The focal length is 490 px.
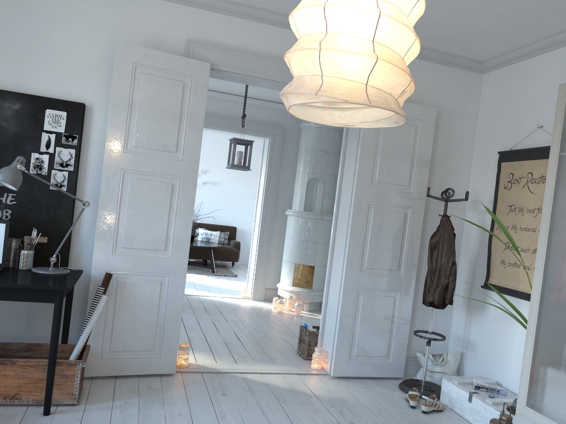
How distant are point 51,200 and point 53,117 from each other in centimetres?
57

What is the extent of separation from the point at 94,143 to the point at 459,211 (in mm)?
3088

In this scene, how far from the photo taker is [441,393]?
12.4 ft

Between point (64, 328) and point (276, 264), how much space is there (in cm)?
404

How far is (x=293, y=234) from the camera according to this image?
21.9 ft

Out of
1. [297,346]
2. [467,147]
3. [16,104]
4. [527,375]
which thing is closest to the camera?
[527,375]

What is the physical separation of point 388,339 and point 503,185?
1573 millimetres

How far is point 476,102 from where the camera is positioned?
14.3 ft

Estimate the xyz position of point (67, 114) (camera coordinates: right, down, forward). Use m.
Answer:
(-1.48, -0.74, 3.38)

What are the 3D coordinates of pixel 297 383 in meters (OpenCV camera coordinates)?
(0.11, 1.27, 3.82)

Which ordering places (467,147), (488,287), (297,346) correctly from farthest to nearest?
1. (297,346)
2. (467,147)
3. (488,287)

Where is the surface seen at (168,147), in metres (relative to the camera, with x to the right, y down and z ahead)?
(-0.82, -0.53, 3.53)

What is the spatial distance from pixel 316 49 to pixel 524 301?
322cm

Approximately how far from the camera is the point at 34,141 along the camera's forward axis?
3.33 m

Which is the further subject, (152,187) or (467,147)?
(467,147)

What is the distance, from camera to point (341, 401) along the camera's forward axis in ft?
11.7

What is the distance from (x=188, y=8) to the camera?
11.9ft

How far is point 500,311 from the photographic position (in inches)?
152

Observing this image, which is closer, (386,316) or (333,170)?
(386,316)

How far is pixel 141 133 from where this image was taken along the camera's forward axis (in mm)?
3443

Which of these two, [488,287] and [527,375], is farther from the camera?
[488,287]

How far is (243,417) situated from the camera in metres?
3.11

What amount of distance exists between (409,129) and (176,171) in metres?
1.96
